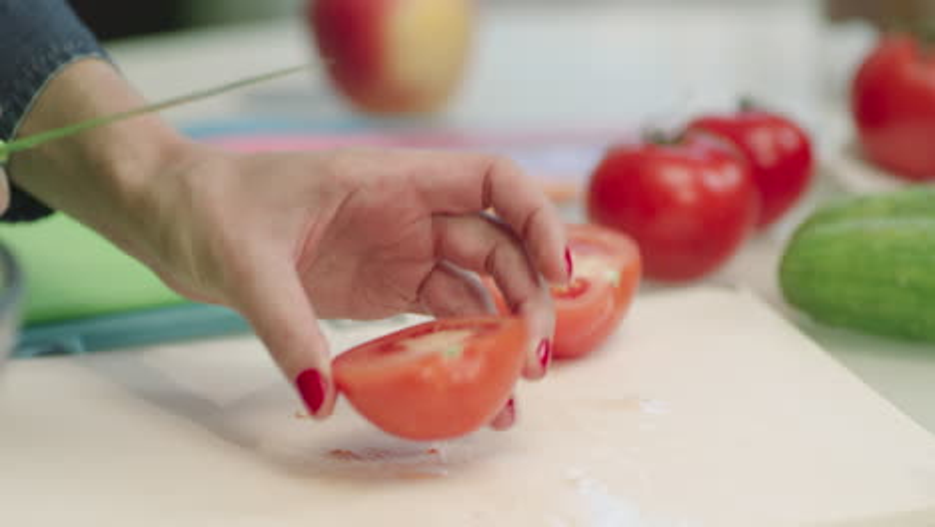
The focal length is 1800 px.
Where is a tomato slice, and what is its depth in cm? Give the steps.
Pixel: (434, 376)
Edge pixels: (344, 394), (524, 358)
Size in pixels = √((524 - 344)² + (394 - 358)²) = 184 px
Real size ≈ 5.8 cm
Distance from the camera = focal length · real size / size in pixels = 1800 · 5.8 / 184 = 56.7 cm
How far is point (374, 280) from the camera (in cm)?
64.5
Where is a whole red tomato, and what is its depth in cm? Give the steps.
Pixel: (676, 204)
Edge pixels: (590, 182), (756, 220)
Size in pixels = √((756 - 590)² + (220 - 182)²) = 170 px
Real size ≈ 7.3 cm
Distance from the camera = focal length · real size / size in pixels = 1800 · 7.3 / 170 = 77.3 cm
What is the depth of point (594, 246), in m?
0.712
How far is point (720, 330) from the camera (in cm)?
70.4
